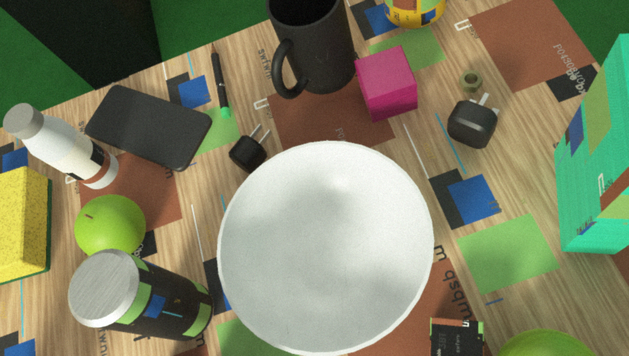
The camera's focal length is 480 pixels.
Is the gap between the camera and the bowl seen at (325, 248) smaller than 40 inches? Reply YES or NO. YES.
What's the depth to the mug seen at (311, 45)? 16.9 inches.
does the surface at (599, 116) sit closer to the lens than the surface at (61, 142) does
Reply YES or NO. YES.
Is the surface at (149, 180) nearer to the point the photo was taken from than the surface at (260, 211)? Reply YES or NO. NO.
Depth of the pencil seen at (219, 84) from the viewer? 20.7 inches.
Not the pixel distance, the real one: how far is the bowl seen at (325, 248) from the pencil seen at (219, 84)? 8.7 inches.
